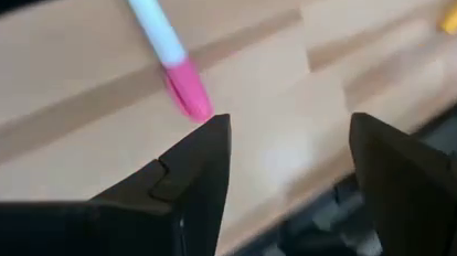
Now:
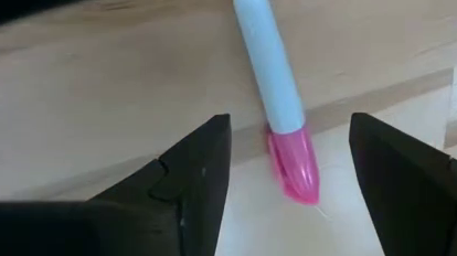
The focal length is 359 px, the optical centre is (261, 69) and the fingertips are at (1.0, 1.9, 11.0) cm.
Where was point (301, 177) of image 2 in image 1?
[195, 103]
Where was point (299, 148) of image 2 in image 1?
[187, 79]
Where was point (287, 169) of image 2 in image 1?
[184, 99]
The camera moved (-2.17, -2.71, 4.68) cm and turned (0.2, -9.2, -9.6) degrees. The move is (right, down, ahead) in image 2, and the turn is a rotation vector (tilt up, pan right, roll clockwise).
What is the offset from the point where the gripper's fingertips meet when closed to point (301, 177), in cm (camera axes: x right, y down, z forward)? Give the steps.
Match in image 1: (195, 103)
Lens distortion: small
Corrected for the turn = (195, 103) rotated by (-0.2, 9.2, 9.6) degrees = (248, 97)
Shift in y = 97 − 177 = -80 px
Pixels from centre = 97 − 69 = 28 px
Depth = (focal length × move down − pixels from centre × move ahead) / shift = (359 × (-2.71) − 28 × 4.68) / (-80) = (-972.89 − 131.04) / (-80) = -1103.93 / (-80) = 13.8 cm
Right of the camera = (x − centre x) × depth / focal length = (301 − 261) × 13.8 / 359 = 1.5 cm
Down from the camera = (y − centre y) × depth / focal length = (177 − 69) × 13.8 / 359 = 4.2 cm
From the fingertips = (right, down, depth) − fingertips = (1.5, 4.2, 13.8) − (1.0, 1.9, 11.0) = (0.5, 2.3, 2.8) cm
Between the fingers? no
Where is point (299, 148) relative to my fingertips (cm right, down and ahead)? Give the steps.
Match in image 1: (187, 79)
Lens distortion: small
Corrected for the turn = (187, 79) rotated by (-0.2, 9.2, 9.6) degrees = (245, 73)
Shift in y = 73 − 148 = -75 px
Pixels from centre = 73 − 69 = 4 px
Depth = (focal length × move down − pixels from centre × move ahead) / shift = (359 × (-2.71) − 4 × 4.68) / (-75) = (-972.89 − 18.72) / (-75) = -991.61 / (-75) = 13.2 cm
Right of the camera = (x − centre x) × depth / focal length = (299 − 261) × 13.2 / 359 = 1.4 cm
Down from the camera = (y − centre y) × depth / focal length = (148 − 69) × 13.2 / 359 = 2.9 cm
From the fingertips = (right, down, depth) − fingertips = (1.4, 2.9, 13.2) − (1.0, 1.9, 11.0) = (0.4, 1.0, 2.2) cm
Between the fingers? no
